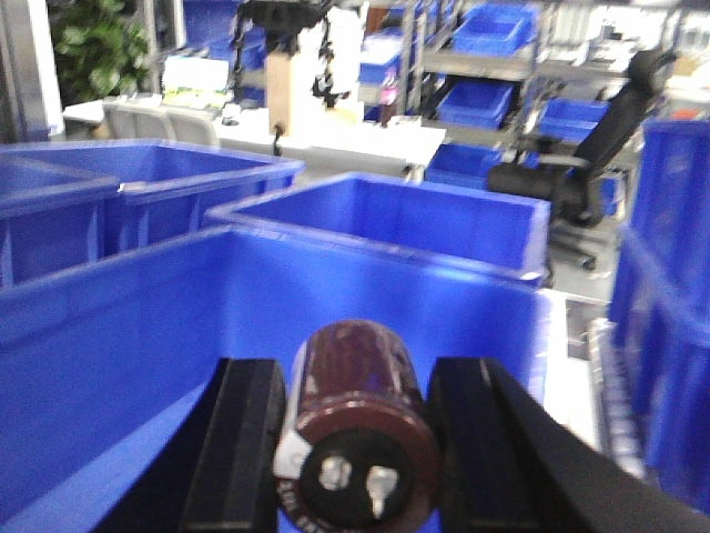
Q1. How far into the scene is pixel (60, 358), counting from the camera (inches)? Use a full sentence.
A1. The distance between the lens and pixel (60, 358) is 14.8 in.

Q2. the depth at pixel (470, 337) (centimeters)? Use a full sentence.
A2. The estimated depth of pixel (470, 337) from the camera is 50.3 cm.

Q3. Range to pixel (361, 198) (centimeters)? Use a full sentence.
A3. From where the picture was taken, pixel (361, 198) is about 100.7 cm away.

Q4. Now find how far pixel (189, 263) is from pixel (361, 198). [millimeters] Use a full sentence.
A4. The distance separating pixel (361, 198) and pixel (189, 263) is roughly 547 mm.

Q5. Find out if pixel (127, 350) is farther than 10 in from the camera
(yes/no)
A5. yes

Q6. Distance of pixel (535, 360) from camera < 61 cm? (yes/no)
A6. yes

